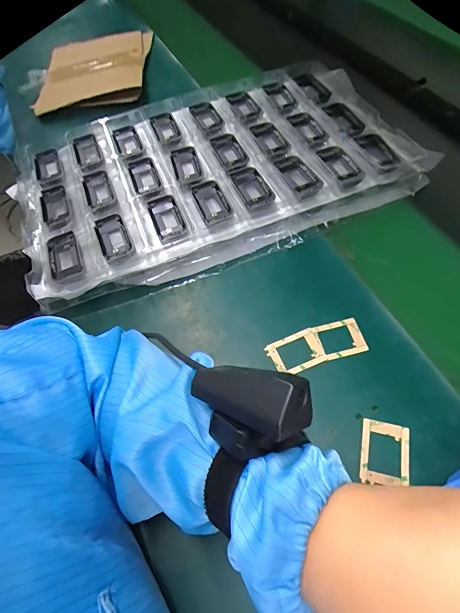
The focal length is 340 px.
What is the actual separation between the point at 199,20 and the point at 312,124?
0.636m

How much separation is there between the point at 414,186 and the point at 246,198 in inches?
9.36

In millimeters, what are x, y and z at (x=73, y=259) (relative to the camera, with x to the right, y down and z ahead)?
(-191, -57, 416)

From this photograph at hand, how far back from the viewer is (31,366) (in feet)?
0.730

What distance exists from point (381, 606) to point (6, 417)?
20.3cm

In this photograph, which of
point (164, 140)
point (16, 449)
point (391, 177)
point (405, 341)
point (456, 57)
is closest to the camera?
point (16, 449)

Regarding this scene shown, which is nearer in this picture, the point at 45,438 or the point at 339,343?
the point at 45,438

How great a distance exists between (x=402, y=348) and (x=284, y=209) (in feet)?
0.686

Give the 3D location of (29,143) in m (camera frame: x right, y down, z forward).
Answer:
(-0.280, -0.228, 0.478)

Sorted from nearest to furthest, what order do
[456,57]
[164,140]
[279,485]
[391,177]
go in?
[279,485] → [391,177] → [164,140] → [456,57]

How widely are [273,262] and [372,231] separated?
0.481 ft

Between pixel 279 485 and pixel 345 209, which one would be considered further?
pixel 345 209

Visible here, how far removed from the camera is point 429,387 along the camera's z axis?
32.7 cm

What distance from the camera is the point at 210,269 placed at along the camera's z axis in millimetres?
423

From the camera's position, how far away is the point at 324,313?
0.381 meters

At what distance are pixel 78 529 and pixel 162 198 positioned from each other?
0.357 m

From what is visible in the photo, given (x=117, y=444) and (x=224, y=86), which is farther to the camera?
(x=224, y=86)

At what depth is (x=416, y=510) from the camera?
14.7 centimetres

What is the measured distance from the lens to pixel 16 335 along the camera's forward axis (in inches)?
9.80

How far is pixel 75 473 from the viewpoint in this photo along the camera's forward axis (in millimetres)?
211

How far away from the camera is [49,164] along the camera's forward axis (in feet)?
1.594

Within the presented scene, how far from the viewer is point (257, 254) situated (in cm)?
42.6

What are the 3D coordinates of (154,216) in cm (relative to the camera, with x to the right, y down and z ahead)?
(-9.3, -11.1, 42.4)
